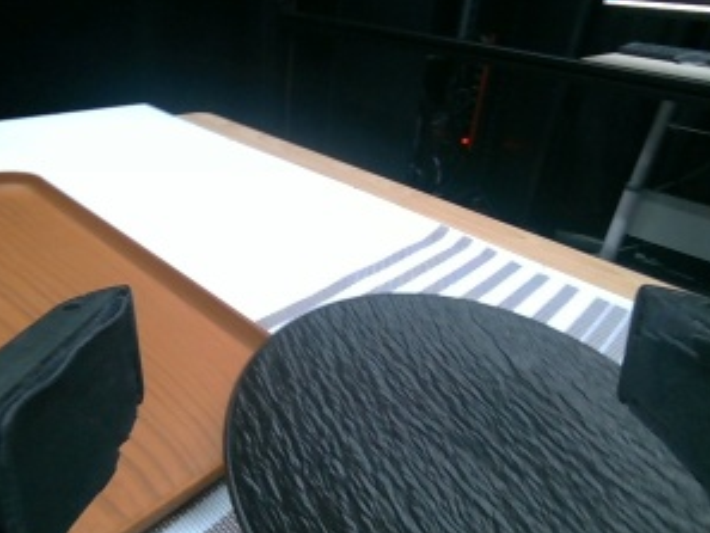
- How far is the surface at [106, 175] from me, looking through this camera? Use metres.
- Approximately 0.489 metres.
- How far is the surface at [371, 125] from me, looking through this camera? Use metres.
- Approximately 1.649 metres.
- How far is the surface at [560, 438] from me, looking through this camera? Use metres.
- Approximately 0.241 metres.
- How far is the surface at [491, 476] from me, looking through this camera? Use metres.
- Approximately 0.217 metres.
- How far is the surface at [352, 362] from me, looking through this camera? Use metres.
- Approximately 0.259 metres.
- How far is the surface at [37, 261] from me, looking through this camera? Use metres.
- Approximately 0.339 metres.
